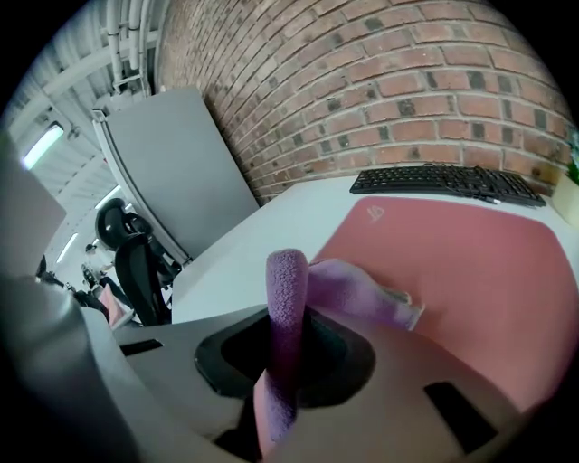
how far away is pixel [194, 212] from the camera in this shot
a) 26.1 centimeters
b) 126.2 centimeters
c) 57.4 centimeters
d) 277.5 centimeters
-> c
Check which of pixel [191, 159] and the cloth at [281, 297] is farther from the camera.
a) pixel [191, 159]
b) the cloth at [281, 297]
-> a
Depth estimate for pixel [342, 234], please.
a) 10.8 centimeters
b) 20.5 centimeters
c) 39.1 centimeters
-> b
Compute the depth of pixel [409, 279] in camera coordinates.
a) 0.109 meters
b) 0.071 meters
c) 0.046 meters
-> a
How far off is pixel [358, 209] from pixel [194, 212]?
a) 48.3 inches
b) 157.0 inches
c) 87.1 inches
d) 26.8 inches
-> d
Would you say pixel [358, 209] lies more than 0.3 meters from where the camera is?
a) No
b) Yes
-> a
